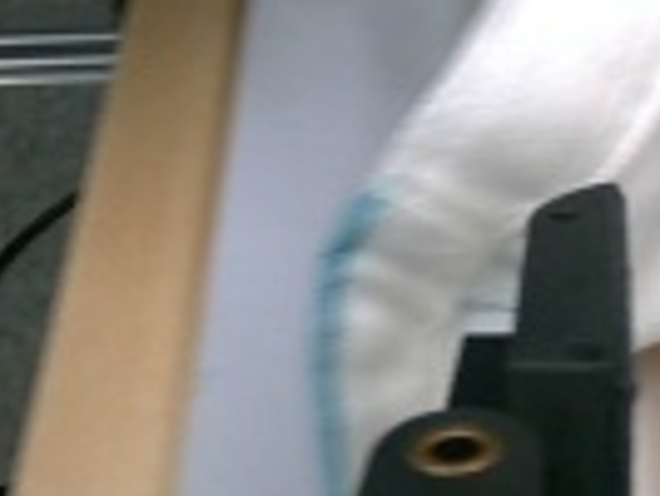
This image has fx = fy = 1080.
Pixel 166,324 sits 10.3 inches from the camera.
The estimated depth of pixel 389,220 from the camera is 7.6 inches.
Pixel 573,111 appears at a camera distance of 7.4 inches.
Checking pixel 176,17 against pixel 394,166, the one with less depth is pixel 394,166.
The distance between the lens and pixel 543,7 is 7.5 inches.
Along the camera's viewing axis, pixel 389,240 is 7.6 inches out.
